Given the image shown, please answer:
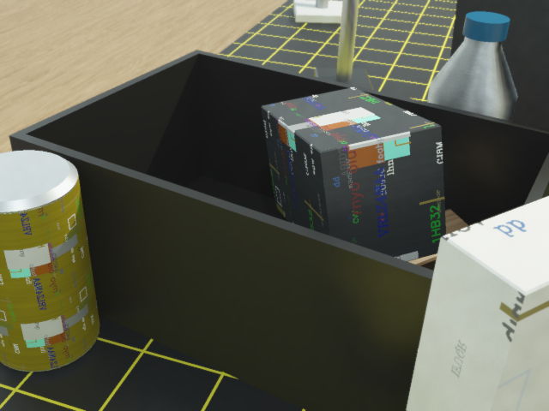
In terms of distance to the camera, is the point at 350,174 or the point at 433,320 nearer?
the point at 433,320

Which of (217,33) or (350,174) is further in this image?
(217,33)

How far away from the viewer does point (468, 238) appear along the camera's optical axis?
0.751 ft

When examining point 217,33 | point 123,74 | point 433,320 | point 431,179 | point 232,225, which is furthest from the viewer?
point 217,33

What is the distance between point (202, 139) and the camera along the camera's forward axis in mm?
588

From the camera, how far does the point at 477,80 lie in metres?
0.460

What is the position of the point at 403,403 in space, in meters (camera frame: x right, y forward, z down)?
(0.067, 0.340, 0.103)

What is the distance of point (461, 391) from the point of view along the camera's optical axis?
9.57 inches

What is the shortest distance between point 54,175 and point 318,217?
149 mm

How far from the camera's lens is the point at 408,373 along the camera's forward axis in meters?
0.329

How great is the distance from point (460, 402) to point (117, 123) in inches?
12.97

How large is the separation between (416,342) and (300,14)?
81.5cm

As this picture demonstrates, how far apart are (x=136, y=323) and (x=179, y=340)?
3.5 cm

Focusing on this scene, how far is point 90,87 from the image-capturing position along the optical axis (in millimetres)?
3014

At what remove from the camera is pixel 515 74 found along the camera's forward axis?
55.3 cm

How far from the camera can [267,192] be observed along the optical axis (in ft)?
1.899

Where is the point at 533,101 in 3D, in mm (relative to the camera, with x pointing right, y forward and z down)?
(221, 558, -89)

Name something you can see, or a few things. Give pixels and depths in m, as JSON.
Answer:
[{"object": "box", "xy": [358, 171], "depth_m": 0.353}]
